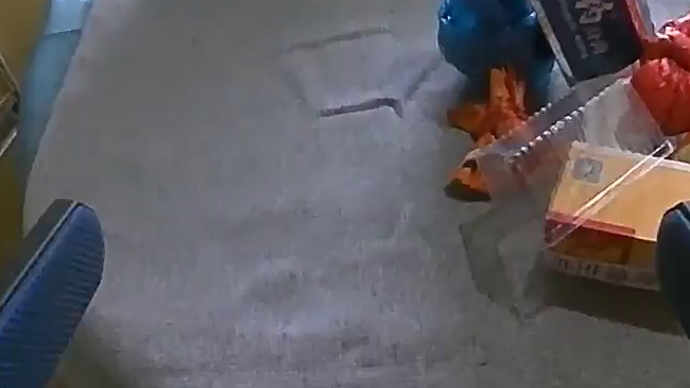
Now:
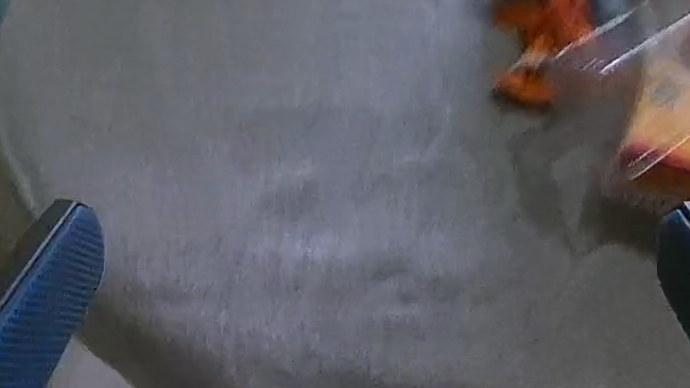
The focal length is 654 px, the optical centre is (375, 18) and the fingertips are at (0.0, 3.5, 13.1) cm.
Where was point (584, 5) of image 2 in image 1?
[521, 102]
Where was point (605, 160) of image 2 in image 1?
[543, 234]
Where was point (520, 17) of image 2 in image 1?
[468, 119]
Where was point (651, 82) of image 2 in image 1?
[570, 161]
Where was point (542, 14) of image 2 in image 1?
[486, 114]
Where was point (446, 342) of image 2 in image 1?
out of view
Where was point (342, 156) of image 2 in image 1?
[317, 249]
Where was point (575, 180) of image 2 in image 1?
[521, 254]
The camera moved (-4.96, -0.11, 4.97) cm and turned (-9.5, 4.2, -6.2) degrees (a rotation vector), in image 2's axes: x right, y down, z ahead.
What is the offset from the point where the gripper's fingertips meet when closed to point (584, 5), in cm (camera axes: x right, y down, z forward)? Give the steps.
In image 1: (521, 102)
Lens distortion: small
With the camera's turn undone = (521, 102) rotated by (9.5, -4.2, 6.2) degrees = (466, 5)
Disparity in x = 466 - 584 = -118 px
Pixels from centre = 466 - 375 = 91 px
Depth = (focal length * move right - pixels from centre * move ahead) / disparity = (654 * (-4.96) - 91 * 4.97) / (-118) = (-3243.84 - 452.27) / (-118) = -3696.11 / (-118) = 31.3 cm
Right of the camera ~ 10.4 cm
Down from the camera ~ -0.6 cm
Offset = (right, down, depth) - fingertips = (10.4, -0.6, 31.3) - (0.0, 3.5, 13.1) = (10.4, -4.1, 18.2) cm
Would the fingertips close on that exact spot? no
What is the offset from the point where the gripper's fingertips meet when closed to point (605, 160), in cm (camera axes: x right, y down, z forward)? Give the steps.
In image 1: (543, 234)
Lens distortion: large, but it mostly cancels out here
With the camera's turn undone = (543, 234) rotated by (9.5, -4.2, 6.2) degrees = (470, 130)
Disparity in x = 470 - 605 = -135 px
Pixels from centre = 470 - 375 = 95 px
Depth = (focal length * move right - pixels from centre * move ahead) / disparity = (654 * (-4.96) - 95 * 4.97) / (-135) = (-3243.84 - 472.15) / (-135) = -3715.99 / (-135) = 27.5 cm
Right of the camera ~ 10.3 cm
Down from the camera ~ 6.3 cm
Offset = (right, down, depth) - fingertips = (10.3, 6.3, 27.5) - (0.0, 3.5, 13.1) = (10.3, 2.8, 14.4) cm
Would the fingertips close on that exact spot? no
